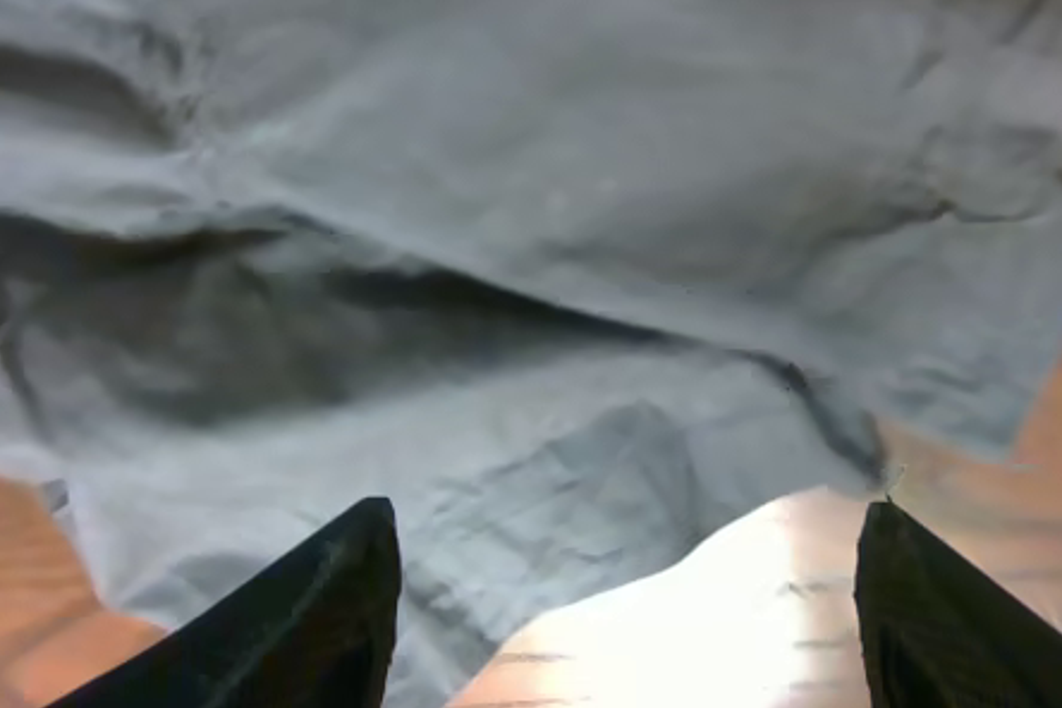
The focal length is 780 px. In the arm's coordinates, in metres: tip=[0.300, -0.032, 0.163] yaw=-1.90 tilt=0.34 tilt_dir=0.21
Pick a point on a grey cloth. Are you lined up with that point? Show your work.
Grey cloth: at (587, 163)
Going straight down, the gripper lands at: (724, 317)
Gap right in the picture ≈ -0.047 m
Gap up in the picture ≈ 0.051 m
Picture right, in the arm's axes = (cos(yaw), sin(yaw)) = (cos(-1.90), sin(-1.90)) = (-0.323, -0.946)
Picture up, in the arm's axes = (-sin(yaw), cos(yaw)) = (0.946, -0.323)
Move = gap right * picture right + gap up * picture up = -0.047 * (-0.323, -0.946) + 0.051 * (0.946, -0.323) = (0.063, 0.028) m
Target = tip + move = (0.300, -0.032) + (0.063, 0.028) = (0.363, -0.004) m
Distance to move = sqrt(0.063^2 + 0.028^2) = 0.069 m
Lined up (within 0.02 m)? 0.069 >= 0.02, so no
